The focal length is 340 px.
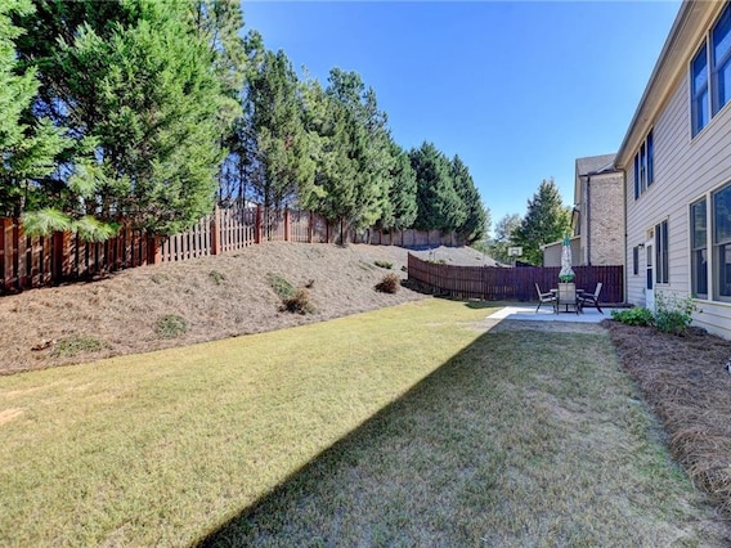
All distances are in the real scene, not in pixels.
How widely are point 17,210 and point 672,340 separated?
12251 millimetres

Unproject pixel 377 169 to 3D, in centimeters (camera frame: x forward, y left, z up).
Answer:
(2459, -89, 751)

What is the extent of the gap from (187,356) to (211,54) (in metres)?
8.83

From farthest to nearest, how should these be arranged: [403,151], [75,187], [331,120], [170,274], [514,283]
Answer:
1. [403,151]
2. [331,120]
3. [514,283]
4. [170,274]
5. [75,187]

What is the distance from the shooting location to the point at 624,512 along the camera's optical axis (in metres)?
1.90

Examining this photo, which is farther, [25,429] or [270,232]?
[270,232]

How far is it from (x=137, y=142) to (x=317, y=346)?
6.62 m

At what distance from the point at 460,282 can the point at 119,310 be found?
12.5 meters

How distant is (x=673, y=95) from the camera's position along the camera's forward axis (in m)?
7.08

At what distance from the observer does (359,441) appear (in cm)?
280

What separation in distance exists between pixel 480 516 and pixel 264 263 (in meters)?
11.1

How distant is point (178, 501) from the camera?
2.15 m

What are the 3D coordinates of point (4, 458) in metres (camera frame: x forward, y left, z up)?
(2.75, 2.83, -1.45)

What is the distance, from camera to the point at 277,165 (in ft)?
49.4

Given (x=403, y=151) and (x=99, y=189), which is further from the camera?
(x=403, y=151)

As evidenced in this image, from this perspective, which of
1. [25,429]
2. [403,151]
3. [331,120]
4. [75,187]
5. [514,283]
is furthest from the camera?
[403,151]

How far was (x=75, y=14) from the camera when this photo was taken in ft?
26.1

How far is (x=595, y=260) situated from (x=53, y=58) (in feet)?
68.6

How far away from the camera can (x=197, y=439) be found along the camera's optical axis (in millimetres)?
2934

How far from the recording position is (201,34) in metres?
12.4

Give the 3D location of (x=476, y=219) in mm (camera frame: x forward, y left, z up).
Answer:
(36345, -11830, 5822)

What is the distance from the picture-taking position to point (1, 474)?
2.54 meters

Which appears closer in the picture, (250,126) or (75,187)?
(75,187)
